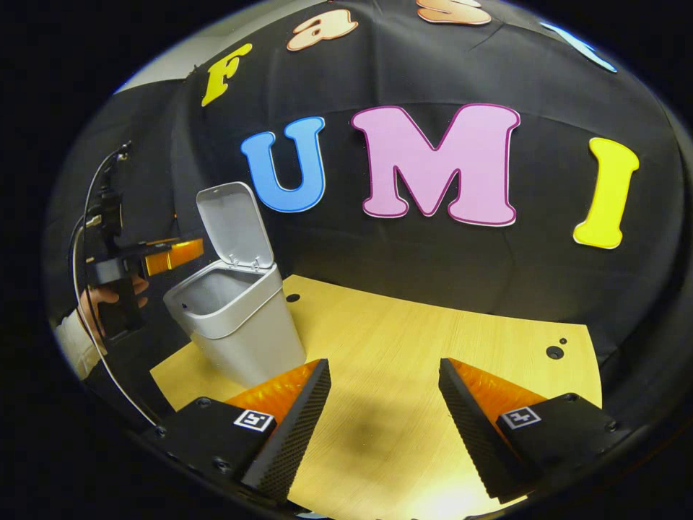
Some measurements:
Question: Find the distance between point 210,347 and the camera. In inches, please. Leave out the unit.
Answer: 14.4

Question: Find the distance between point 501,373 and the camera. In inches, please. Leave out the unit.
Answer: 15.5

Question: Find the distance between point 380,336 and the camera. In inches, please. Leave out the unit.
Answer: 23.4

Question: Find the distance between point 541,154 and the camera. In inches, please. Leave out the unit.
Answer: 11.6

